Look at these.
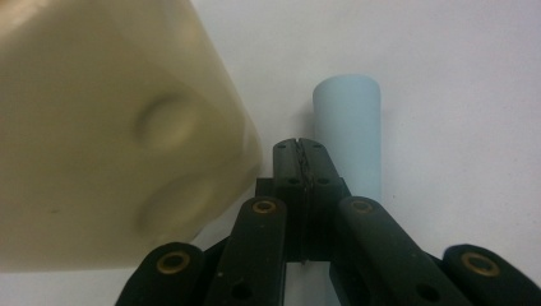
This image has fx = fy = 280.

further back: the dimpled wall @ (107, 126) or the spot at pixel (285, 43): spot at pixel (285, 43)
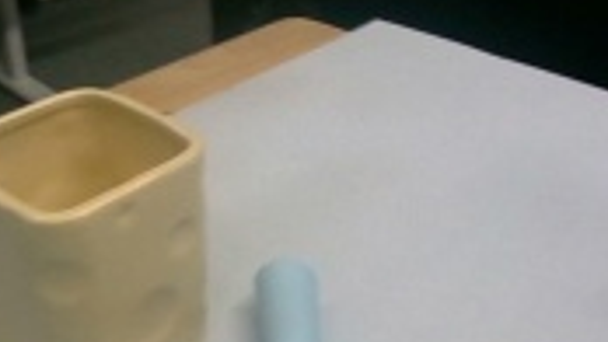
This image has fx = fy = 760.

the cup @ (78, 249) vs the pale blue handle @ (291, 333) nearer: cup
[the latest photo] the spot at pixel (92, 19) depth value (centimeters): 237.1
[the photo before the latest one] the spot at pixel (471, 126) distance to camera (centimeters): 13.0
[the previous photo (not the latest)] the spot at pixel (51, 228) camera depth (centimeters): 6.3
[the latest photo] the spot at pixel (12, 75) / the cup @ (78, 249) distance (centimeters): 176.4
